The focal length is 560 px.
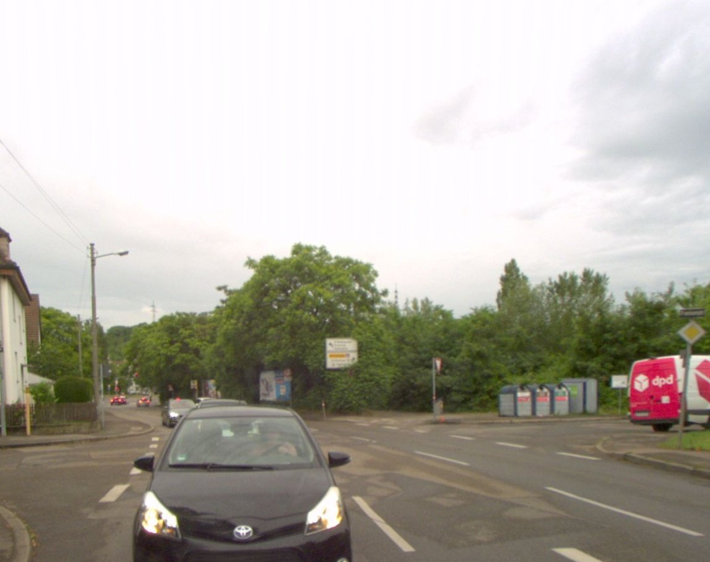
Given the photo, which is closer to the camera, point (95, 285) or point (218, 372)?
point (95, 285)

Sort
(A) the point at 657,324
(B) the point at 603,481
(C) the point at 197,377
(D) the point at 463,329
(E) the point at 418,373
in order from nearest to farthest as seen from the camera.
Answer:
(B) the point at 603,481
(A) the point at 657,324
(E) the point at 418,373
(D) the point at 463,329
(C) the point at 197,377

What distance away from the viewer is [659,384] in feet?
66.3

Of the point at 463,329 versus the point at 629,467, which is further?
the point at 463,329

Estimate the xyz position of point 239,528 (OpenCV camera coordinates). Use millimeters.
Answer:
(-801, 1693, 3603)

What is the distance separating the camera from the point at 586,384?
3098 centimetres

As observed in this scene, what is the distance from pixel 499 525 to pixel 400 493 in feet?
7.98

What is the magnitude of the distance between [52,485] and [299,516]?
27.6 ft

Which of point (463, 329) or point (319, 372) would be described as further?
point (463, 329)

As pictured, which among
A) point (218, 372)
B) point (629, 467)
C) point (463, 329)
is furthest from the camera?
point (218, 372)

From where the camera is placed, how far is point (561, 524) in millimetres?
7168

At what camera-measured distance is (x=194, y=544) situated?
3.42 m

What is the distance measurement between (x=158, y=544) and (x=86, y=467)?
10.5 meters

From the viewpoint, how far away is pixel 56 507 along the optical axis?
776 cm

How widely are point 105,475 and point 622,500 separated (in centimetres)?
975

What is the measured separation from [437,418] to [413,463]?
20.1 m

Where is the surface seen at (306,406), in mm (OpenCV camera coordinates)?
(-3491, 8724, 38788)

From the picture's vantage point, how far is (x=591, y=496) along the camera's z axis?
9238mm

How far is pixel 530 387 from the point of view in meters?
30.3

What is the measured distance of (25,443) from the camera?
16933 mm

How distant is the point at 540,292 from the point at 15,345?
118 ft

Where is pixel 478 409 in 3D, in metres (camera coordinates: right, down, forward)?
(7.91, 8.43, 37.56)

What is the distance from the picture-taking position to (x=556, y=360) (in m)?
40.5
